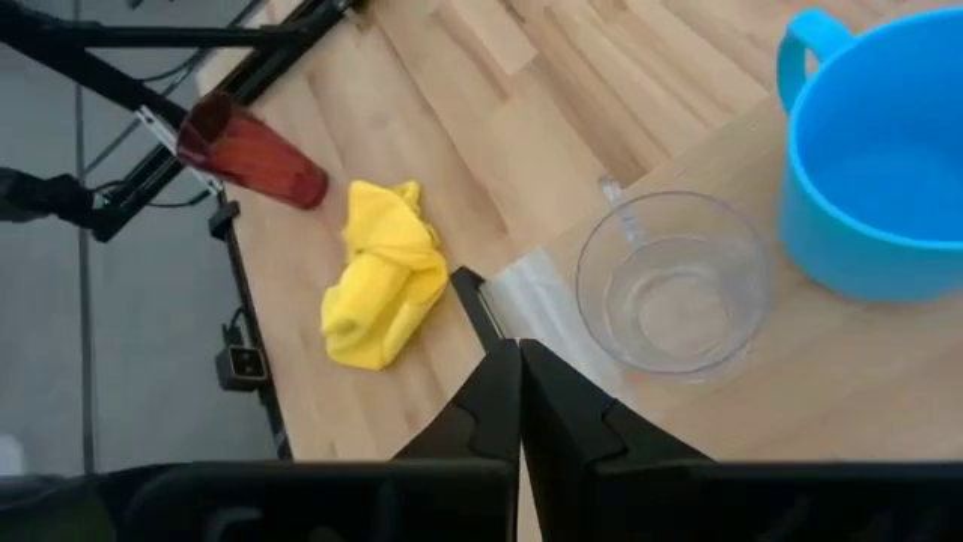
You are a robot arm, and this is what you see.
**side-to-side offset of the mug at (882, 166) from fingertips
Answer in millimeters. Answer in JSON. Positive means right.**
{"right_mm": 178}

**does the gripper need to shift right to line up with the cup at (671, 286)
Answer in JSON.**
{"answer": true}

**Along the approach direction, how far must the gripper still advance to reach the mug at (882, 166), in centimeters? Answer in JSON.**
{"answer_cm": 13.2}

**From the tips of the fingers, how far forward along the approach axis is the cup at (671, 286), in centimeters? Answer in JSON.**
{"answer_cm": 14.9}

